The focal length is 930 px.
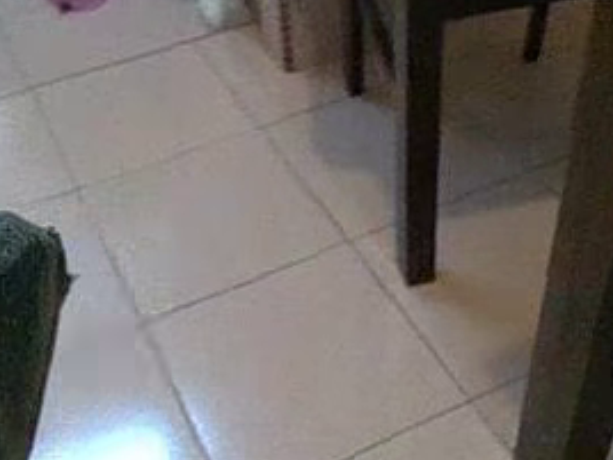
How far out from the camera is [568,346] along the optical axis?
0.729 m

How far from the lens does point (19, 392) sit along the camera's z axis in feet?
0.292

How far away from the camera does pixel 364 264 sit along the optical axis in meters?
1.092

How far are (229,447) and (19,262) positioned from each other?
0.882m

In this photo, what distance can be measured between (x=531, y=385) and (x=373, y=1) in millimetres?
530

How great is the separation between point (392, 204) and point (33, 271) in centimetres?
107.9

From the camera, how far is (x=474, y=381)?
0.970m

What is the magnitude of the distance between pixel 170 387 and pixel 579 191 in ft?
1.728

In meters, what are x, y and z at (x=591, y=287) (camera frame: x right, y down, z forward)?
(0.203, 0.040, 0.664)

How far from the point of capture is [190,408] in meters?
0.976

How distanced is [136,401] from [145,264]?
0.194 meters

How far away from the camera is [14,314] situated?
0.286ft

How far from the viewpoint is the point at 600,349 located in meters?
0.707

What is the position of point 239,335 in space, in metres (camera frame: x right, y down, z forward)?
(-0.075, 0.115, 1.034)

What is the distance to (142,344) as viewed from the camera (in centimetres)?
103.7

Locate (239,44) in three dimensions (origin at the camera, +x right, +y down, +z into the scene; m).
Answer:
(-0.104, -0.284, 1.427)

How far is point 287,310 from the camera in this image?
1.055 meters
